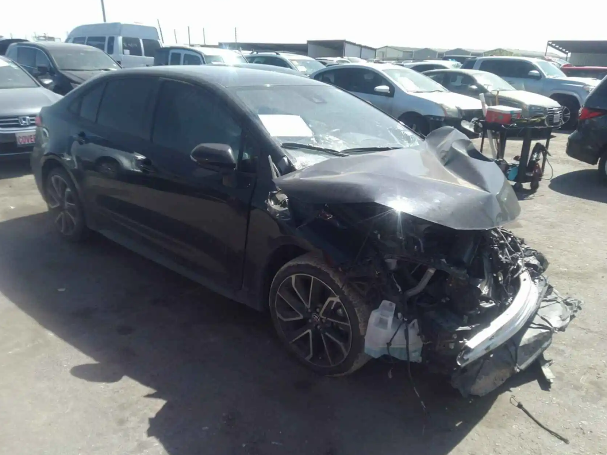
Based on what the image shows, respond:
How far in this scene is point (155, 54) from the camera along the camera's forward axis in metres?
15.7

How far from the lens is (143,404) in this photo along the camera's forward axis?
3086 millimetres

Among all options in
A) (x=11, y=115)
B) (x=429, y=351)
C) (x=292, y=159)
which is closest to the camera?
(x=429, y=351)

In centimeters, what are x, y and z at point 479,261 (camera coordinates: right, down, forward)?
(105, 21, 317)

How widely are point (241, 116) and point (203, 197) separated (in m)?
0.62

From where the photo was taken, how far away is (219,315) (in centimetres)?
411

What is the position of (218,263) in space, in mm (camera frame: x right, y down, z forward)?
(-605, 252, 3766)

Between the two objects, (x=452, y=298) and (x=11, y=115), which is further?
(x=11, y=115)

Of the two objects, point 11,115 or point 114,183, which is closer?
point 114,183

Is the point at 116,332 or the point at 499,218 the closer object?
the point at 499,218

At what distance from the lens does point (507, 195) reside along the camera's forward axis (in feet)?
10.9

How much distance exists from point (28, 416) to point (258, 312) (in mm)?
1749

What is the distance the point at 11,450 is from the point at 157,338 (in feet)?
3.98

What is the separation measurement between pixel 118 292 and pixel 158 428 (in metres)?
1.78

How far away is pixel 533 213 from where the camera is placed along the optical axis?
6871 millimetres

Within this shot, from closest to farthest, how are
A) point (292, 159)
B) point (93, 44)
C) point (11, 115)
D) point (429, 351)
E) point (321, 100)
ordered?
point (429, 351), point (292, 159), point (321, 100), point (11, 115), point (93, 44)

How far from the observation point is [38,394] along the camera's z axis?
124 inches

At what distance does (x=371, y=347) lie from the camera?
9.76 ft

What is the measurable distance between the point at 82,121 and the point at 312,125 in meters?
2.36

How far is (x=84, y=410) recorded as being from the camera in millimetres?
3017

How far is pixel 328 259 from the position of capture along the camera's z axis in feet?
10.1

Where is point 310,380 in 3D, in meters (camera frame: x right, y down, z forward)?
(0.04, 0.97, 3.35)

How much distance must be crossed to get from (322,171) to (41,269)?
3.03m
